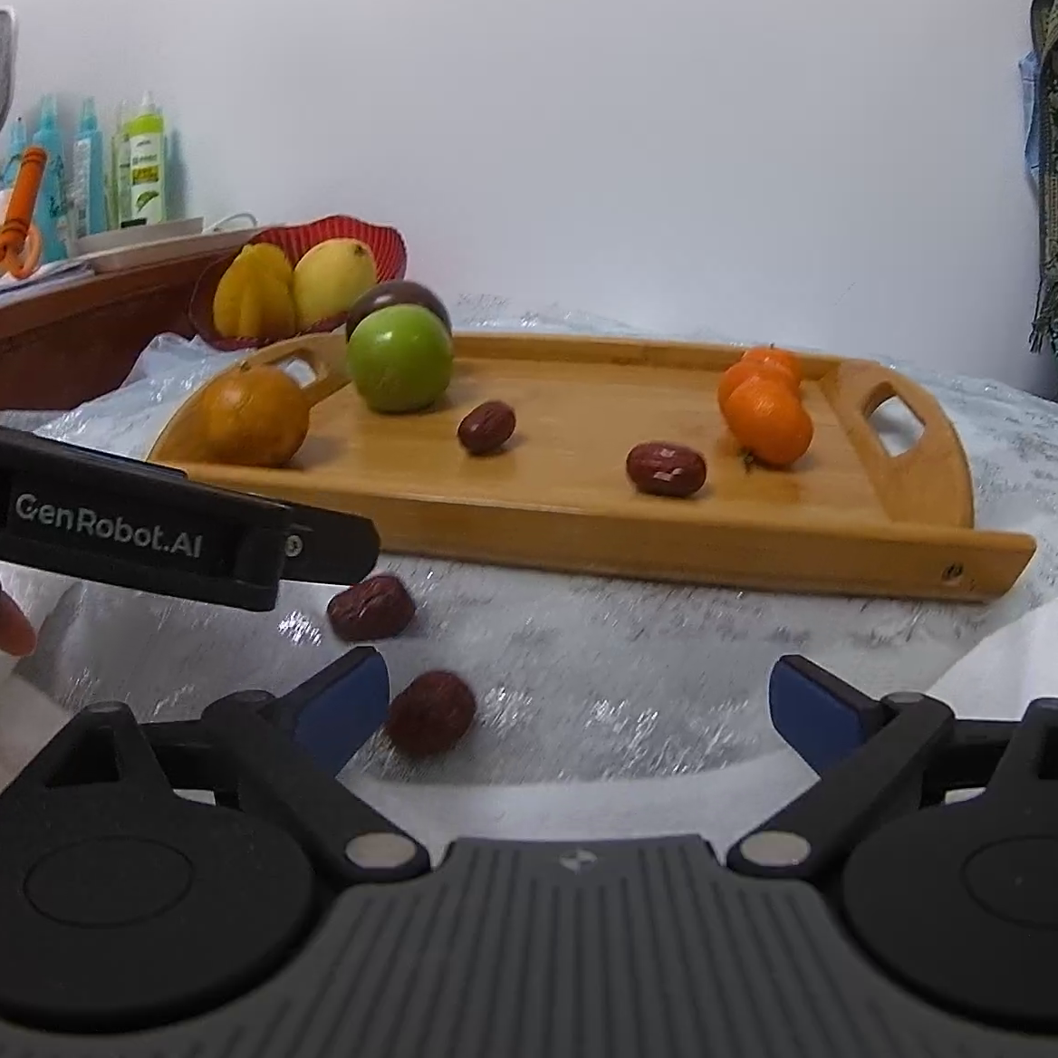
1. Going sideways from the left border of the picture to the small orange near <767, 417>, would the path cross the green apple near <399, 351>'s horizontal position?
yes
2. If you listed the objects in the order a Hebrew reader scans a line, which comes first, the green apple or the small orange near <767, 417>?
the small orange
